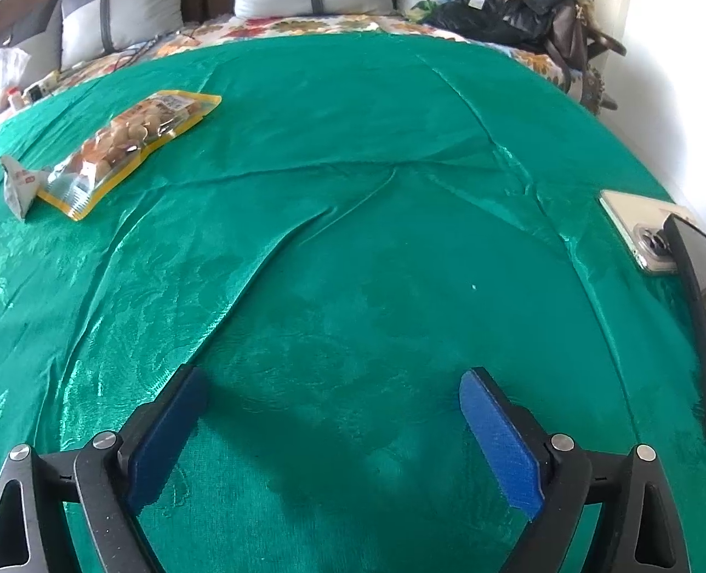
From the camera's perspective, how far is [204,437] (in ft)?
0.325

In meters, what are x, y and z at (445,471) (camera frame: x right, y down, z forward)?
(0.032, 0.061, 0.097)

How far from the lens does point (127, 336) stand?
11.8 cm

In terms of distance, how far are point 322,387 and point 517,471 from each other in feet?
0.229

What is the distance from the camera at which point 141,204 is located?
16.5 centimetres

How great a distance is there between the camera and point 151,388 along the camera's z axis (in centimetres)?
10.7

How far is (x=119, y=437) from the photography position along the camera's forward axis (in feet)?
0.206

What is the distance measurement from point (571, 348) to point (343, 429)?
0.335ft

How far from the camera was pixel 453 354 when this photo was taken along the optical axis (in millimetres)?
122

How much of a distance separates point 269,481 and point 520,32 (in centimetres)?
119.1

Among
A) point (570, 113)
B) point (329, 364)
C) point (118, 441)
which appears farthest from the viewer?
point (570, 113)

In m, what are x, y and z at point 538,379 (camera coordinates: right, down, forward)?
(0.074, 0.037, 0.116)

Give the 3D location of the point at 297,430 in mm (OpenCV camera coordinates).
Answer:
(-18, 48, 104)

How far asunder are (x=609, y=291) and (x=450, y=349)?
0.338 ft

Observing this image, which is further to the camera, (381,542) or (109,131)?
(109,131)

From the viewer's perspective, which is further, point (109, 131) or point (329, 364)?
point (109, 131)

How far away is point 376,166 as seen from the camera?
18.6 cm

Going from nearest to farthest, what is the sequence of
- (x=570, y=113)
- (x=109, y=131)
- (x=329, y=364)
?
(x=329, y=364) → (x=109, y=131) → (x=570, y=113)

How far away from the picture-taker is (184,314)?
126mm

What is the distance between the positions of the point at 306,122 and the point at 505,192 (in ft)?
0.465

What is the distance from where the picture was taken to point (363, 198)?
0.169m

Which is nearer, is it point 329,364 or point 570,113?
point 329,364

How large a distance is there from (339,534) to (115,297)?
135 millimetres
